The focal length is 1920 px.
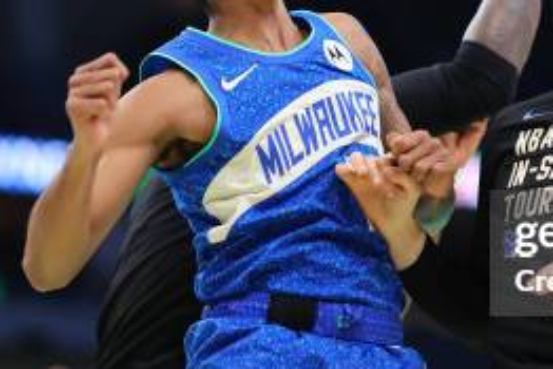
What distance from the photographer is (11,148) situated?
74.3ft

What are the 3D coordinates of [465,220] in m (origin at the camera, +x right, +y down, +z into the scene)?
(0.38, 0.07, 3.81)

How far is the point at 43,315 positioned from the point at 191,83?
20.3 metres

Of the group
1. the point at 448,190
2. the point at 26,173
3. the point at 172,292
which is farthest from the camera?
the point at 26,173

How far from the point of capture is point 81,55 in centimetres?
2408

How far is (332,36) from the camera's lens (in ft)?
12.9

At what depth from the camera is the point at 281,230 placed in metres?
3.63

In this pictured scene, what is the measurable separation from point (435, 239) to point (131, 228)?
0.97m

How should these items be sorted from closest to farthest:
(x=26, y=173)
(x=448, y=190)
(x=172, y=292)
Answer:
(x=448, y=190)
(x=172, y=292)
(x=26, y=173)

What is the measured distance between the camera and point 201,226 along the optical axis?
12.3ft

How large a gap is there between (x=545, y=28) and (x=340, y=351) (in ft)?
68.4

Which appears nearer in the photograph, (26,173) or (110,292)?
(110,292)

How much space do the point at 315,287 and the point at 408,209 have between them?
0.88ft

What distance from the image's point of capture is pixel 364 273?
365 centimetres

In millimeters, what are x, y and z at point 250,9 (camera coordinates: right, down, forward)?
(-54, -357, 3905)

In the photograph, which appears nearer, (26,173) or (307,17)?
(307,17)

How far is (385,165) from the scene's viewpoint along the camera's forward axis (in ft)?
11.1

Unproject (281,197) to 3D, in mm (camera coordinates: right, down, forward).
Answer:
(10, 24, 3631)

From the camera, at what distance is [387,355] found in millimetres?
3621

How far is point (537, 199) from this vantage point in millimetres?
3311

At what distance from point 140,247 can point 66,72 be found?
19761mm

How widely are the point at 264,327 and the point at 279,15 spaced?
723mm
